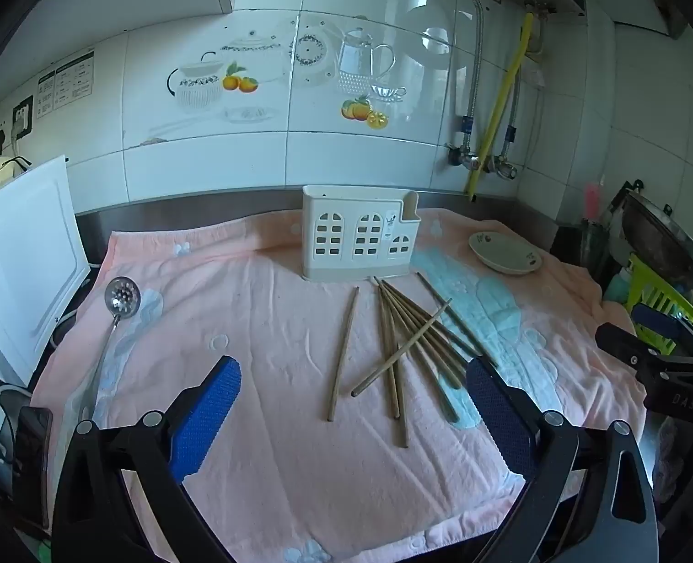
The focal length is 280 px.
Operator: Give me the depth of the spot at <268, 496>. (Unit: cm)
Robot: approx. 18 cm
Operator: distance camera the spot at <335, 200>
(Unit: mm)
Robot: approx. 387 mm
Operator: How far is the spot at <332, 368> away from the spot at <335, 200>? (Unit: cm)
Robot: approx. 23 cm
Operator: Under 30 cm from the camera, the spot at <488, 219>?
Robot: no
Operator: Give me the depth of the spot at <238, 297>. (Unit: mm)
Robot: approx. 399 mm
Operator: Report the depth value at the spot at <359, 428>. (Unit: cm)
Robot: approx. 25 cm
